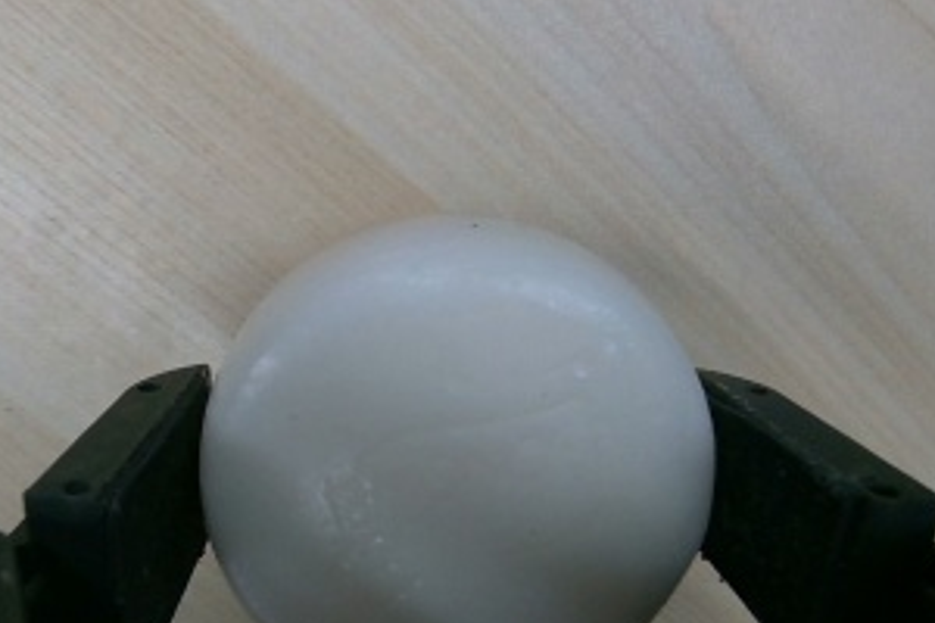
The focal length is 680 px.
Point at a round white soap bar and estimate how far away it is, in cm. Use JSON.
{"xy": [456, 431], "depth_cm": 7.0}
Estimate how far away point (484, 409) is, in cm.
7.0
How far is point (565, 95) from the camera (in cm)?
11.8
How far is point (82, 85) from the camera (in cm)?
11.9
